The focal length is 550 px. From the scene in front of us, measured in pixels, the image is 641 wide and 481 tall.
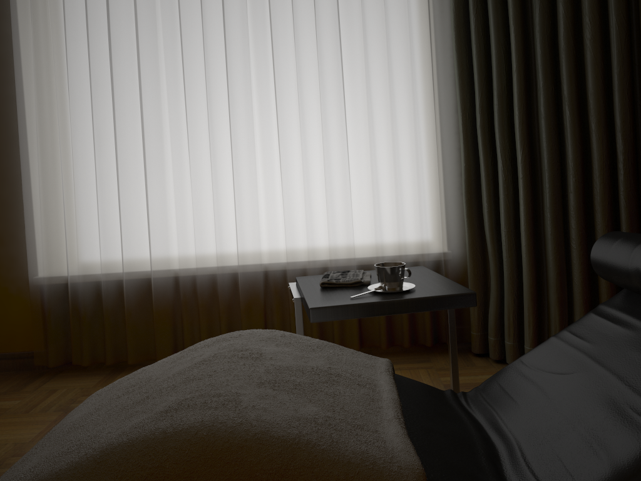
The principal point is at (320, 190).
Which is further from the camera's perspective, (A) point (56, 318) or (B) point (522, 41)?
(A) point (56, 318)

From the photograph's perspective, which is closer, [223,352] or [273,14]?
[223,352]

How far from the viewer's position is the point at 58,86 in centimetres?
270

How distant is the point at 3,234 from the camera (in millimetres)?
2820

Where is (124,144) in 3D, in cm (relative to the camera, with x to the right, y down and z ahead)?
(-95, -23, 270)

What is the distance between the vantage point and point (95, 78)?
8.81ft

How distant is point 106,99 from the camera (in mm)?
2712

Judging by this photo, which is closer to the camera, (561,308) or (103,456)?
(103,456)

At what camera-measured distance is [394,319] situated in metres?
2.71

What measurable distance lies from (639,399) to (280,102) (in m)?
2.00

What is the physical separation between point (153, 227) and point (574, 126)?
1925mm

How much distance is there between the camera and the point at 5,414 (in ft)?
7.45

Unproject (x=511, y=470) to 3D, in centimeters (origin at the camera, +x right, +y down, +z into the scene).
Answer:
(36, 53, 104)

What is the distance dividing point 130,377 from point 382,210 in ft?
5.12

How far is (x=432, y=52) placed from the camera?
2625mm

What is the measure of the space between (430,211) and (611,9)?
1.14 meters

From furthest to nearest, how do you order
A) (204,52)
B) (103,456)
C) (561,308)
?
(204,52)
(561,308)
(103,456)

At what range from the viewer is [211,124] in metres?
2.66

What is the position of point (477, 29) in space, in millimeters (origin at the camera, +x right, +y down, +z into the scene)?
(691, -709, 2437)

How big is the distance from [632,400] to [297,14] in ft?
7.10

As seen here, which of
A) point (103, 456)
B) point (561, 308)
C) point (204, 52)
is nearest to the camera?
point (103, 456)

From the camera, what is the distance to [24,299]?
2.83 metres

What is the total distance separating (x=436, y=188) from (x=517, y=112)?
556 mm
